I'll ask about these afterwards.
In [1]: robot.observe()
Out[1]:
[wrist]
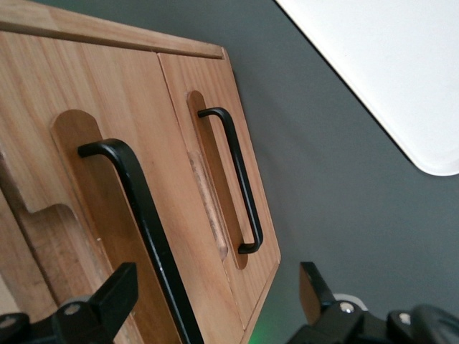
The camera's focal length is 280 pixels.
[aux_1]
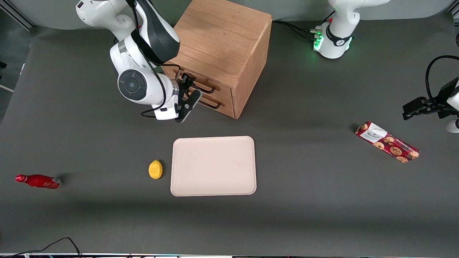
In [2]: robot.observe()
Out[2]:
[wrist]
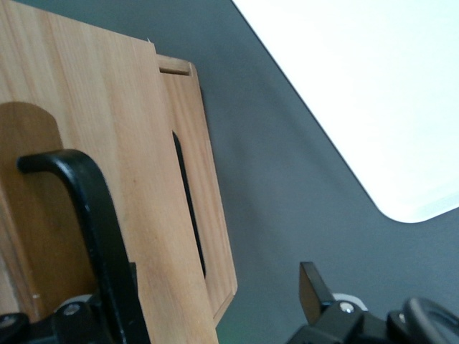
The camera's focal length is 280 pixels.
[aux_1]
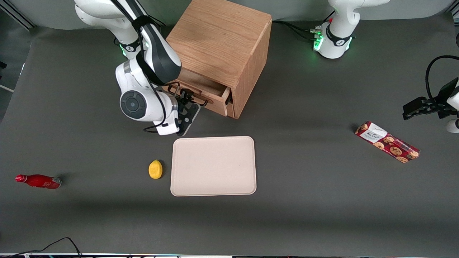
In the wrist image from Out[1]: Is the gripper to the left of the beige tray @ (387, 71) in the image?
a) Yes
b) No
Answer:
a
